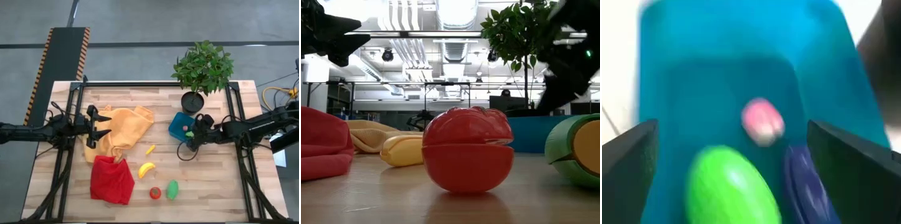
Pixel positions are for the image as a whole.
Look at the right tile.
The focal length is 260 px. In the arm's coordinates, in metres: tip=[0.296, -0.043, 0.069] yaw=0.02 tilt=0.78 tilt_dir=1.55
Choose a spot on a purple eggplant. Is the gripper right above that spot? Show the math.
Purple eggplant: pixel (807, 186)
Spot straight below the gripper: (729, 152)
Error right in the picture ≈ 0.053 m
Error up in the picture ≈ -0.018 m
Picture right, in the arm's axes = (cos(yaw), sin(yaw)) = (cos(0.02), sin(0.02)) = (1.000, 0.020)
Picture up, in the arm's axes = (-sin(yaw), cos(yaw)) = (-0.020, 1.000)
Move = error right × picture right + error up × picture up = 0.053 × (1.000, 0.020) + (-0.018) × (-0.020, 1.000) = (0.053, -0.017) m
Target = tip + move = (0.296, -0.043) + (0.053, -0.017) = (0.349, -0.060) m
Length of the move = √(0.053² + (-0.017)²) = 0.056 m
Lined up (within 0.02 m)? 0.056 ≥ 0.02, so no
